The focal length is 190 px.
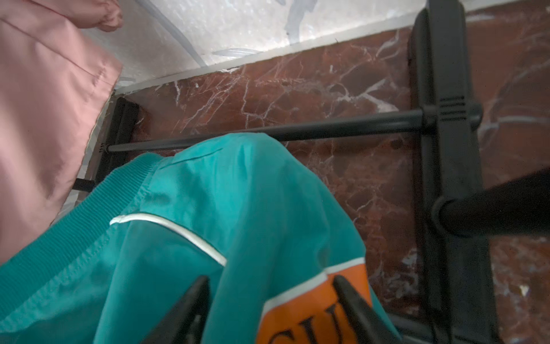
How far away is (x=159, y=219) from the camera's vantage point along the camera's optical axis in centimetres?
12.3

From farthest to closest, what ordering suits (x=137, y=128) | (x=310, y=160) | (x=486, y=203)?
(x=137, y=128) → (x=310, y=160) → (x=486, y=203)

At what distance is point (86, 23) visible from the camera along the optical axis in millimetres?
232

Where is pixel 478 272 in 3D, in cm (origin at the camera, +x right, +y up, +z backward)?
(13.7, -6.1, -12.6)

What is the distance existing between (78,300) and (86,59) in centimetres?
24.1

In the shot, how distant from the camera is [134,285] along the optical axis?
10.3 cm

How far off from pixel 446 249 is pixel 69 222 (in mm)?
259

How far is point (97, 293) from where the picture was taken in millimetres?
118

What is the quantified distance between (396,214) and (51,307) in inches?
10.38

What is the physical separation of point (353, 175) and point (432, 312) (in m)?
0.118

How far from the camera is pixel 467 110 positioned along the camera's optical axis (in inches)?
5.74

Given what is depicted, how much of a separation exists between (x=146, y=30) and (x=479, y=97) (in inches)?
19.11

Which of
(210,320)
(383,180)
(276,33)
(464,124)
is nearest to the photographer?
(210,320)

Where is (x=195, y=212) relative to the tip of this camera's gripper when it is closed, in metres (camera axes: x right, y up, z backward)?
(-0.046, 0.027, -0.026)

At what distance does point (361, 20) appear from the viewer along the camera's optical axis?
0.845 ft

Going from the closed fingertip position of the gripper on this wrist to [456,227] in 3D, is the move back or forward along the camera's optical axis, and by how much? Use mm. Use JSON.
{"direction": "forward", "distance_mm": 29}

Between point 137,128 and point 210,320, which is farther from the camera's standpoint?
point 137,128

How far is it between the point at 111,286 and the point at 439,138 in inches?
9.37

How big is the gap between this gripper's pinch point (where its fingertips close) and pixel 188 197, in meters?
0.070

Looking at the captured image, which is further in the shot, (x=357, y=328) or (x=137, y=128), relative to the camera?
(x=137, y=128)

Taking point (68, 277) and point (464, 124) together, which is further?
point (464, 124)

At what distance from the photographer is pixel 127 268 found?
107mm

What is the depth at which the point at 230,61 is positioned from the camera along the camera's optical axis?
34.9 cm

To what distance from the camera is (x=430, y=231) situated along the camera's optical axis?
0.492 feet

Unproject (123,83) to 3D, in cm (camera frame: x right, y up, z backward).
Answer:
(-40.3, 23.0, -53.5)

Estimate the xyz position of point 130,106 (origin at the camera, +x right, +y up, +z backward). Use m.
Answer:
(-0.318, 0.142, -0.445)

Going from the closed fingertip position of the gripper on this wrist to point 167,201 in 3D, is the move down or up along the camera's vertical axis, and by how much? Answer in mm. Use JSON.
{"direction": "up", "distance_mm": 33}
